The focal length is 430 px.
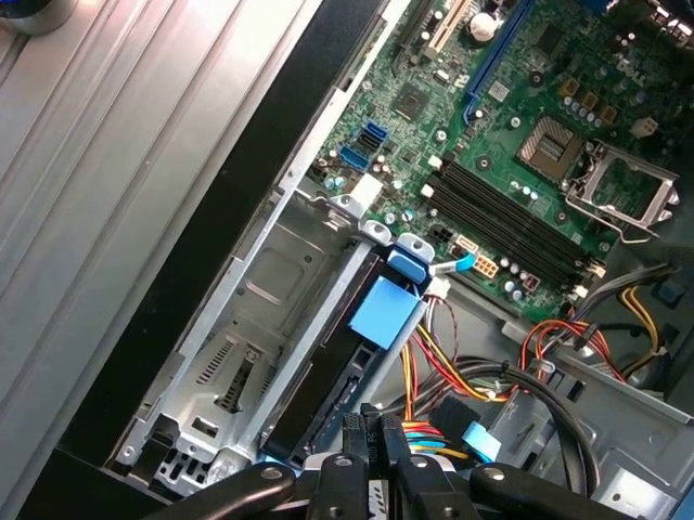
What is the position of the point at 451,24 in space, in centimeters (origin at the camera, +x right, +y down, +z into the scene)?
(7.6, -17.5, 30.8)

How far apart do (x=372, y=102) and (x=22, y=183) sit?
10.67 inches

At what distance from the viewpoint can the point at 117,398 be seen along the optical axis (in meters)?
0.163

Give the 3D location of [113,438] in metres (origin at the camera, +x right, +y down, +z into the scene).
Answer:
(-0.091, 0.067, 0.165)

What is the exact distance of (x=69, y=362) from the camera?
1.099 feet

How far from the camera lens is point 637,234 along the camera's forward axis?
321 millimetres

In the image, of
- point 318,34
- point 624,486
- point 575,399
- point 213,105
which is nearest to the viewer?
point 318,34

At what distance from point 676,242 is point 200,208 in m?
0.319

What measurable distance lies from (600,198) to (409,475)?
31.6cm

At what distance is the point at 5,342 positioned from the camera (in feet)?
1.081

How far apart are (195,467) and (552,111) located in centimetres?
33.9

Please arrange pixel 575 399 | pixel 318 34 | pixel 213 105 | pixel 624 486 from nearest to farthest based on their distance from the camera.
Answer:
pixel 318 34 < pixel 624 486 < pixel 575 399 < pixel 213 105

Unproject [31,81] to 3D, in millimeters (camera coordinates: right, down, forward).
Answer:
(-233, -136, 314)

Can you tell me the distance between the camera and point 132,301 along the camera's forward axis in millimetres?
335

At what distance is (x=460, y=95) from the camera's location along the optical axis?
1.061 ft

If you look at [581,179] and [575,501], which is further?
[581,179]

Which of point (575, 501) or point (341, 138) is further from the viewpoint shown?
point (341, 138)

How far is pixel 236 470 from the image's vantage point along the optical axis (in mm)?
190

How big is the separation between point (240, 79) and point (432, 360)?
250 millimetres

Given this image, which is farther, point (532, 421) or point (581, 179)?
point (581, 179)

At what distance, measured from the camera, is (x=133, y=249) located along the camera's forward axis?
33.2 centimetres

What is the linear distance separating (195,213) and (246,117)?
0.195 meters

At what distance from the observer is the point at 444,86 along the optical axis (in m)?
0.322
